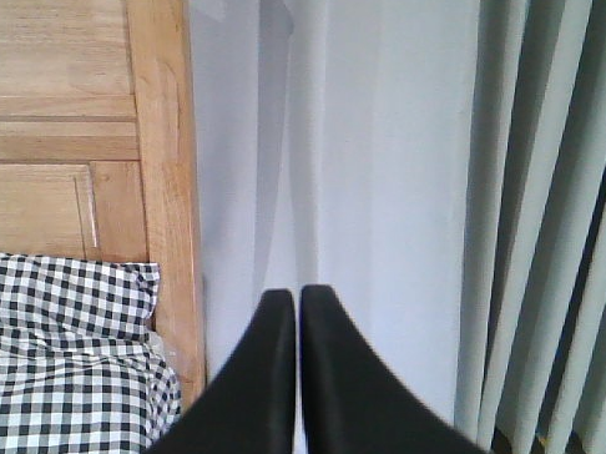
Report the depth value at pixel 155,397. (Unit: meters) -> roughly 0.762m
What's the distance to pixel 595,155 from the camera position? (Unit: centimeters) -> roughly 99.3cm
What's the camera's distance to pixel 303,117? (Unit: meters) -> roughly 0.829m
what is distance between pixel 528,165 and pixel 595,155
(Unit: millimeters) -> roughly 106mm
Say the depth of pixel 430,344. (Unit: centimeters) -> roughly 98.8cm
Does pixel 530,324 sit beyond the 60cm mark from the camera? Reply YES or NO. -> YES
